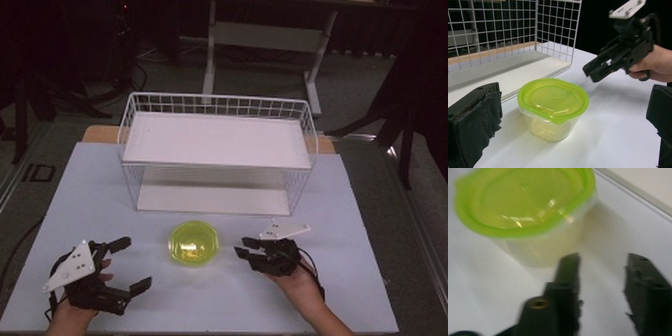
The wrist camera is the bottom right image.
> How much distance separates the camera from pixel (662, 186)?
8.2 in or so.
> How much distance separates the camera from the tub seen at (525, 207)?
6.9 in or so.
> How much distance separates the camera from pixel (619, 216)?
8.4 in or so.
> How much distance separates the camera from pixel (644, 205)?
8.5 in or so.
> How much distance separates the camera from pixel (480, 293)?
7.4 in or so.
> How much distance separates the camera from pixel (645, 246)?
7.3 in or so.
